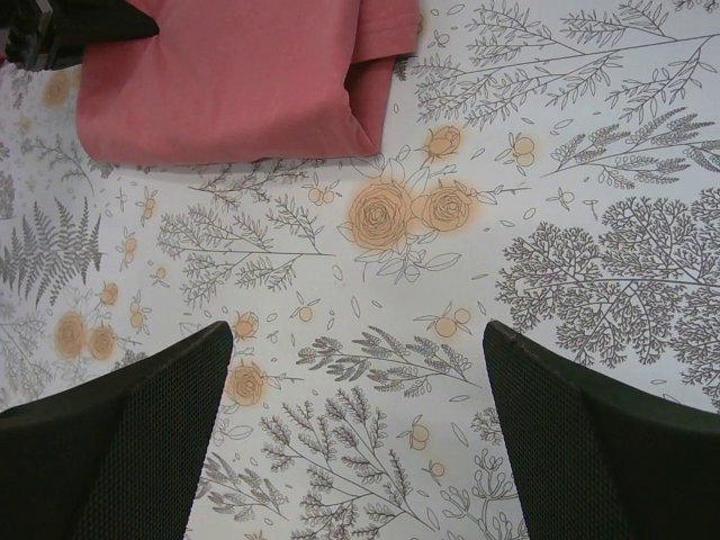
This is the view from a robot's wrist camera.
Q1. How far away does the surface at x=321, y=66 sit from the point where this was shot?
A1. 24.2 cm.

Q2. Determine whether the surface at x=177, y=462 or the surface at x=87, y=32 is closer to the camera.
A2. The surface at x=177, y=462.

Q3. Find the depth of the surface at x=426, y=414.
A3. 24.1 cm.

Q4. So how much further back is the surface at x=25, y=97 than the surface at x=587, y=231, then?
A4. 21.8 cm.

